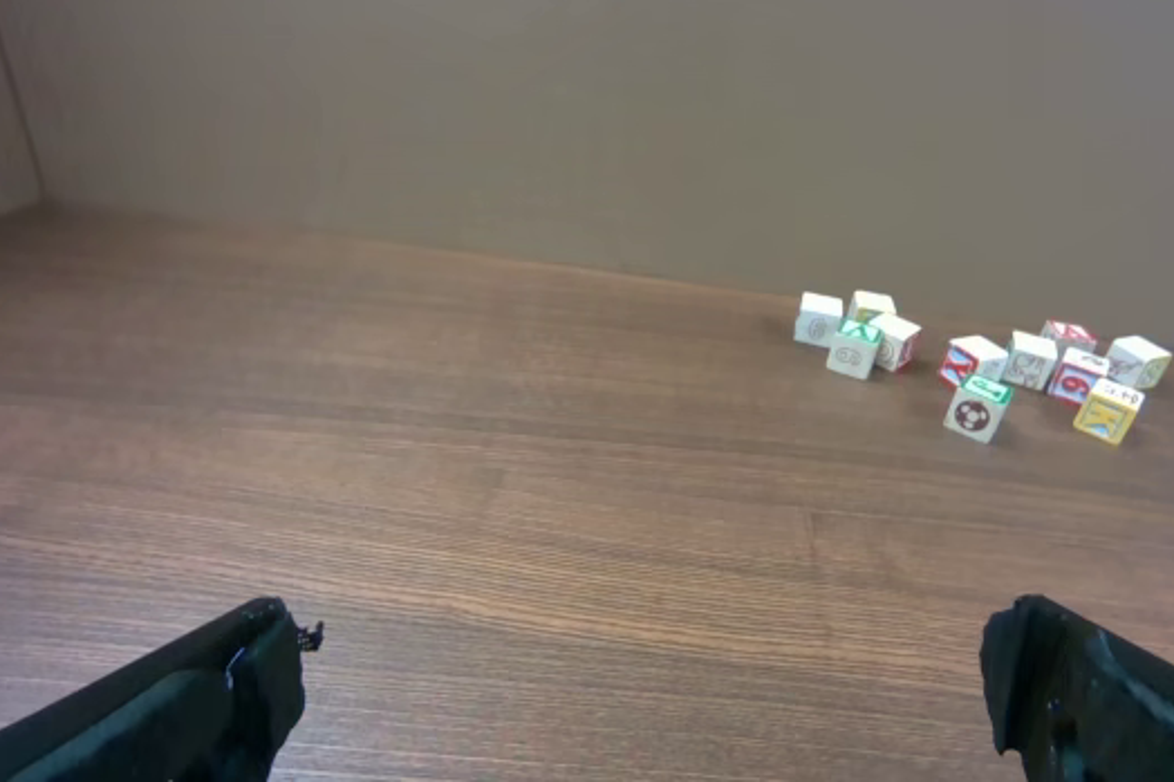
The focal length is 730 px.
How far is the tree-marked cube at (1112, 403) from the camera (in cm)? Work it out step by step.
Physical span ≈ 3.9 cm
Endpoints: (1096, 436), (1122, 384)
Span in pixels = √((1122 - 1096)² + (436 - 384)²) = 58 px
Depth = focal length × physical span / span in pixels = 730 × 3.9 / 58 = 49.1 cm
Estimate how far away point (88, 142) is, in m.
0.61
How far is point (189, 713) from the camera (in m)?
0.07
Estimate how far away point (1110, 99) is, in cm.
53.2
